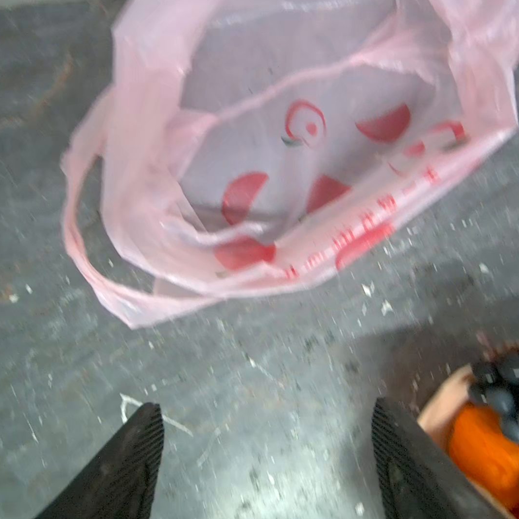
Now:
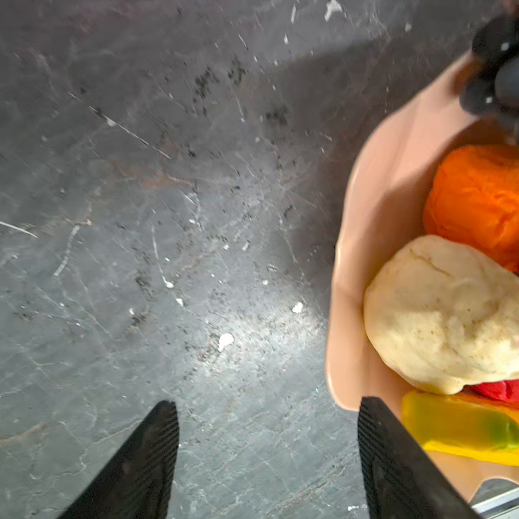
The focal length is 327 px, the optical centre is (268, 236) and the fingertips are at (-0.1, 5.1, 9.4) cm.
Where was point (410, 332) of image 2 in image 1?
out of view
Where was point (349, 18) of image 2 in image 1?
[396, 314]
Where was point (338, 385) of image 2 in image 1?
out of view
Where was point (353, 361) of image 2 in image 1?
out of view
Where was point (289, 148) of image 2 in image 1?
[359, 389]
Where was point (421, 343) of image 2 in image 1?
out of view
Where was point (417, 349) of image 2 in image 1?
out of view
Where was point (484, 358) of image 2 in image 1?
out of view
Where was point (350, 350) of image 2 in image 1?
out of view
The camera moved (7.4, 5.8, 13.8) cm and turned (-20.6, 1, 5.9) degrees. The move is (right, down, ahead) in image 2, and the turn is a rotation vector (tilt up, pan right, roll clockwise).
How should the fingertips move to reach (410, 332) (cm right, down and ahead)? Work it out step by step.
In image 1: out of view, so can't triangulate
Estimated depth ≈ 13.7 cm
Right of the camera ≈ 6.0 cm
Down from the camera ≈ 3.8 cm
Offset = (right, down, depth) − fingertips = (6.0, 3.8, 13.7) − (-0.1, 5.1, 9.4) = (6.1, -1.3, 4.3) cm
Between the fingers? no
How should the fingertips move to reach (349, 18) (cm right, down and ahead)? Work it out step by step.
In image 1: (396, 314)
Lens distortion: small, but non-square pixels can throw off triangulation
Estimated depth ≈ 18.8 cm
Right of the camera ≈ 4.7 cm
Down from the camera ≈ -11.7 cm
Offset = (right, down, depth) − fingertips = (4.7, -11.7, 18.8) − (-0.1, 5.1, 9.4) = (4.8, -16.8, 9.4) cm
Between the fingers? no
